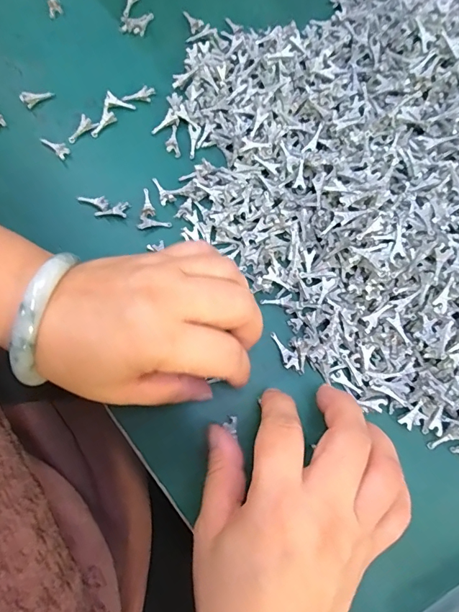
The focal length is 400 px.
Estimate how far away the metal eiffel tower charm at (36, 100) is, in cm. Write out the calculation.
Edge pixels: (19, 95), (54, 96)
True size ≈ 2.5 cm
Size in pixels = sqrt((54 - 19)^2 + (96 - 95)^2) = 35 px
Distance from the camera = focal length * true size / size in pixels = 400 * 2.5 / 35 = 28.6 cm
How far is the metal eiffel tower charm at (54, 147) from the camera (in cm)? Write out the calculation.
Edge pixels: (41, 138), (65, 159)
True size ≈ 2.2 cm
Size in pixels = sqrt((65 - 41)^2 + (159 - 138)^2) = 32 px
Distance from the camera = focal length * true size / size in pixels = 400 * 2.2 / 32 = 27.5 cm
